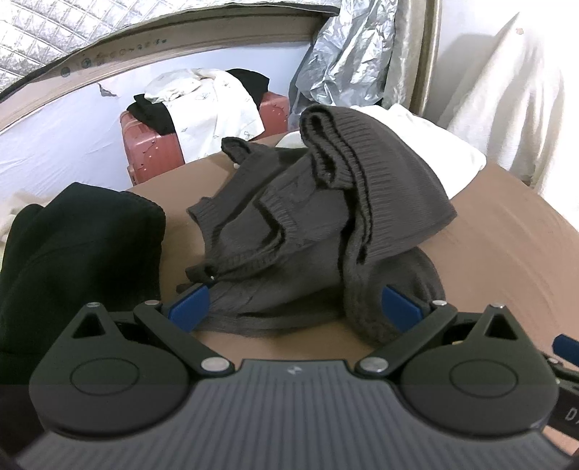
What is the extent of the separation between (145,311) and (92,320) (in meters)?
0.023

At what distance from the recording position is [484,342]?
0.202 feet

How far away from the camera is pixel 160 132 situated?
0.492m

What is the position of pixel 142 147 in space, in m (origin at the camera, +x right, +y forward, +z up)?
(-0.317, 0.484, 0.195)

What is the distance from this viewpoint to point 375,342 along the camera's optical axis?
32.6 cm

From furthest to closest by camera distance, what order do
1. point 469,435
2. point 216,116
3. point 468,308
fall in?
1. point 216,116
2. point 468,308
3. point 469,435

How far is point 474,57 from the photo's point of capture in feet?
2.208

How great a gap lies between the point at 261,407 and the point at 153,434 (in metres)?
0.024

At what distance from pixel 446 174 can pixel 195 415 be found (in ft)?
1.947

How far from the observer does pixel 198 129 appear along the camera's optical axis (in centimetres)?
52.7

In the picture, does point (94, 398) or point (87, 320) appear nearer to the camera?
point (94, 398)

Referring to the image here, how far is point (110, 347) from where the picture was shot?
0.061m

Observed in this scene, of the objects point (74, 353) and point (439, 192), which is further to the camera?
point (439, 192)

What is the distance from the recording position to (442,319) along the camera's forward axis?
8.4 centimetres

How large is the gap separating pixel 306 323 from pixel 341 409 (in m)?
0.295

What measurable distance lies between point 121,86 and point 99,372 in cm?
81.6

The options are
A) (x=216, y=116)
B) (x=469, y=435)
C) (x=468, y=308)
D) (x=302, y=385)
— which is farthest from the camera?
(x=216, y=116)

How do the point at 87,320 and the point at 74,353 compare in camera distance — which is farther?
the point at 87,320

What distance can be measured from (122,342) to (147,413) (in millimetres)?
30

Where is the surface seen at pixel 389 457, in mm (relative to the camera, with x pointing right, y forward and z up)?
(18, 35, -40)

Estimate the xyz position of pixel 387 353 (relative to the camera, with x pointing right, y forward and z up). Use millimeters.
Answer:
(27, 68, -32)

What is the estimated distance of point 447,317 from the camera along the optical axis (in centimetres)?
8.5

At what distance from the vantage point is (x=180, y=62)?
2.115ft
